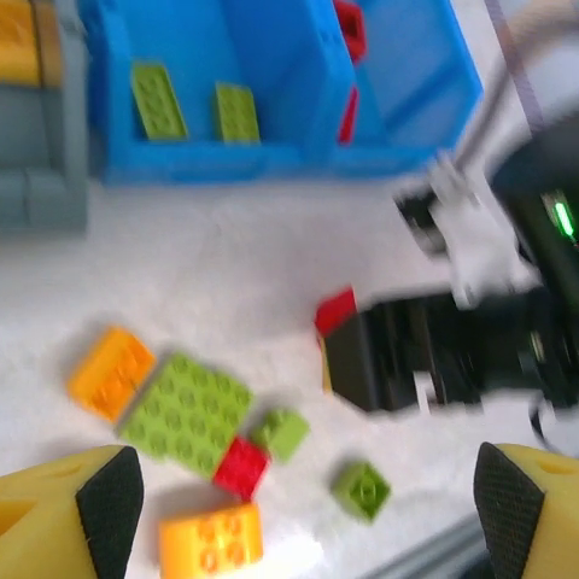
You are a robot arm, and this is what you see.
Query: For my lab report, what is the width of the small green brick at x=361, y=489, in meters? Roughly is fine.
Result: 0.04 meters
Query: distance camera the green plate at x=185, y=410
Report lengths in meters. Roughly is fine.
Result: 0.30 meters
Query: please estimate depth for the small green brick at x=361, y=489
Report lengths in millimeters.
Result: 345 millimeters
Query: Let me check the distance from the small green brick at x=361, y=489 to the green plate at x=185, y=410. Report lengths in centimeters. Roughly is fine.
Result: 14 centimeters
